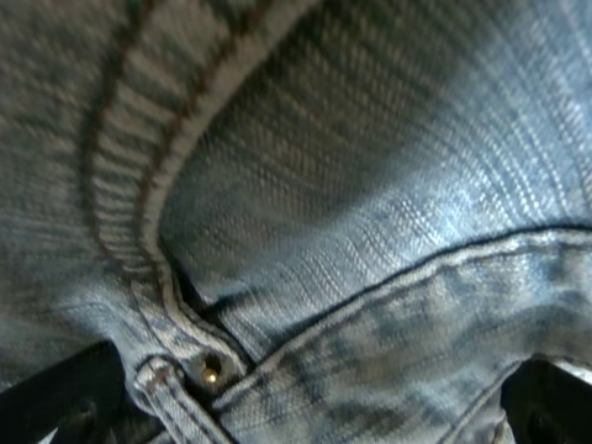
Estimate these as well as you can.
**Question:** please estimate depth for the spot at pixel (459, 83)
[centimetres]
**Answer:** Close to 7.9 centimetres.

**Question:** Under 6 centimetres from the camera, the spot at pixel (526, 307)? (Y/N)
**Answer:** N

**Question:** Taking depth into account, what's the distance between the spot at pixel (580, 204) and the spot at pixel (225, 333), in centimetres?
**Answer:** Just about 9.0 centimetres.

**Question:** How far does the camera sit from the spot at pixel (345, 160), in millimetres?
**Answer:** About 86 millimetres.

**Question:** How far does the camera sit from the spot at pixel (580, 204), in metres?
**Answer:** Its depth is about 0.088 metres.

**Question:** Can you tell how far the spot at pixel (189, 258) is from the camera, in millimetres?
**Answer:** 98 millimetres or so.

